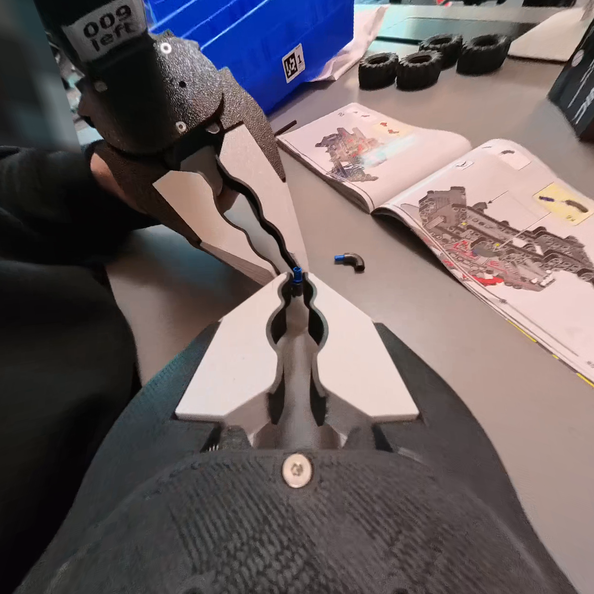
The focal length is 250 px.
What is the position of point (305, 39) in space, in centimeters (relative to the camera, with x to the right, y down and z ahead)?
(1.2, -36.3, 35.1)

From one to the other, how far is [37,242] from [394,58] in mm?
481

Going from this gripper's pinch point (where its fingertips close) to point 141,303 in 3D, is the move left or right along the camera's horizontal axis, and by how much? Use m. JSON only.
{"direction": "left", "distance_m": 0.144}

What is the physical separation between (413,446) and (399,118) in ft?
1.236

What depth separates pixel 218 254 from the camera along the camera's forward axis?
0.487 feet

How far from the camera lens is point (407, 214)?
199 millimetres

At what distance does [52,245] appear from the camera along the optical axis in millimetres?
225

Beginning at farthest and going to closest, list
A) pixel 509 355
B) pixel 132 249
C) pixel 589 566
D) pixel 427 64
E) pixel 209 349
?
pixel 427 64 > pixel 132 249 > pixel 509 355 > pixel 589 566 > pixel 209 349

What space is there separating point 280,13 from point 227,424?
45.5 cm

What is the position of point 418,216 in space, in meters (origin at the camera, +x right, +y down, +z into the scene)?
(0.096, -0.063, 0.197)

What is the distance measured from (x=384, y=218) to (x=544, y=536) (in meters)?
0.216

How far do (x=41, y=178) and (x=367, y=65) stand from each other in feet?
1.357

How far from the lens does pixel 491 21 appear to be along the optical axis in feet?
1.355

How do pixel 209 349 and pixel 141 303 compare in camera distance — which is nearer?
pixel 209 349

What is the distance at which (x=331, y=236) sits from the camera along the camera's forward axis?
228 mm

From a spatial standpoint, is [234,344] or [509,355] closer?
[234,344]

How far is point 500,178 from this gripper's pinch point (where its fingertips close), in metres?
0.192

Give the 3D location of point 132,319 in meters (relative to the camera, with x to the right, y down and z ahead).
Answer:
(-0.147, 0.020, 0.222)

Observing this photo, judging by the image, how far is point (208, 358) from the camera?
79 mm

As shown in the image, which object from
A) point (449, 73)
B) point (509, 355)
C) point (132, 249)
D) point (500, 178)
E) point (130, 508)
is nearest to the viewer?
point (130, 508)

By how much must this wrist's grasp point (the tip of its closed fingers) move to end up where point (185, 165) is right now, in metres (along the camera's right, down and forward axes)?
(-0.071, -0.069, 0.005)

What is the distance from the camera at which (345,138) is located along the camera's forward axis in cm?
30.6

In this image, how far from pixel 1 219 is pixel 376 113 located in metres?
0.403

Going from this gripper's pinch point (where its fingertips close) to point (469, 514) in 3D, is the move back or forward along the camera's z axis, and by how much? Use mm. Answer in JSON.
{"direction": "back", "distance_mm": 109}

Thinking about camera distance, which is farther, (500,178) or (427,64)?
(427,64)

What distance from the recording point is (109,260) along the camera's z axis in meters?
0.265

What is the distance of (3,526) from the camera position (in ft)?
0.358
